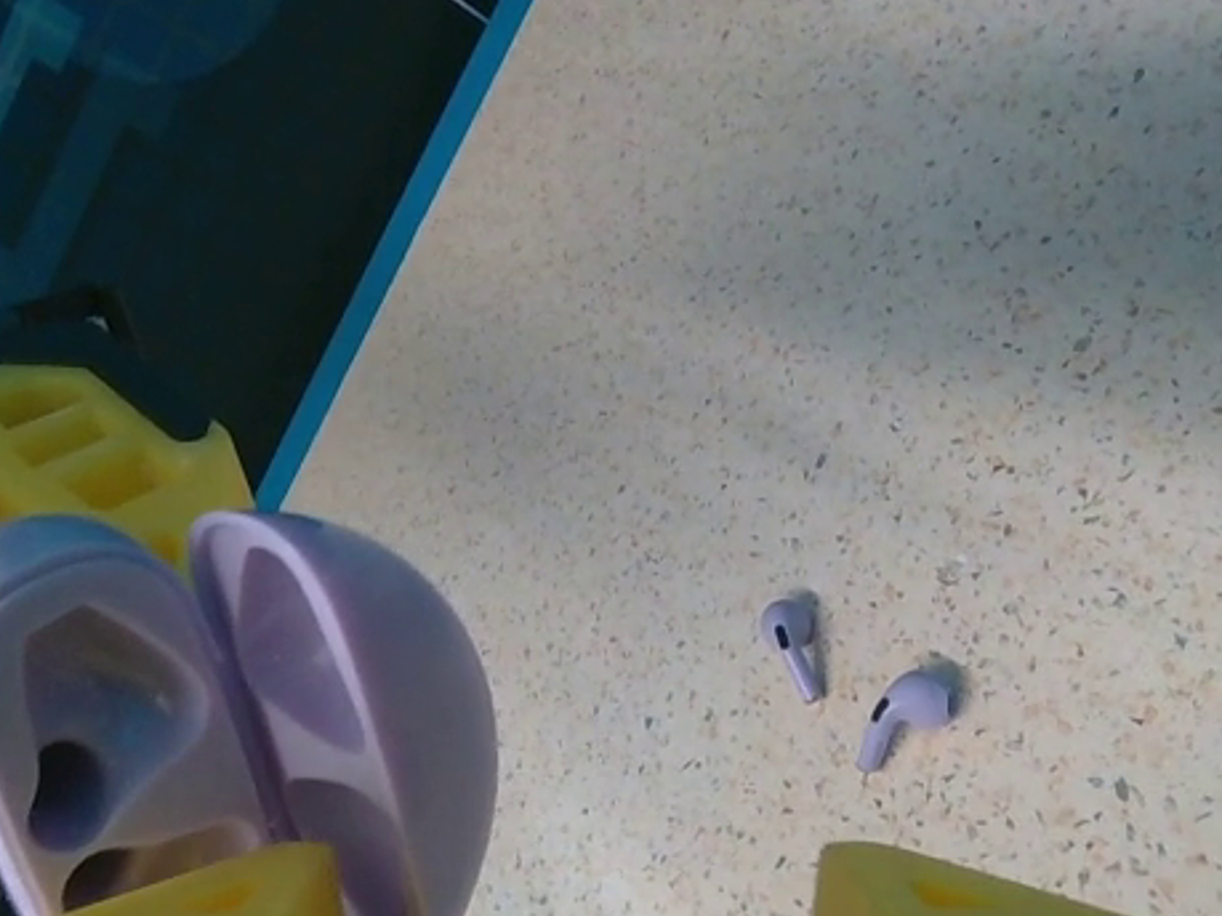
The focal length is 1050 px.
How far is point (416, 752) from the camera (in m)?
0.087
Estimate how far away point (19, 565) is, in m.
0.081
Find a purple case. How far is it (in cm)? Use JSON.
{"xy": [134, 728], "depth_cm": 8.6}
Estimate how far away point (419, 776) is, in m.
0.087
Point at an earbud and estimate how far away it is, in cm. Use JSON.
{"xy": [789, 621], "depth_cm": 31.3}
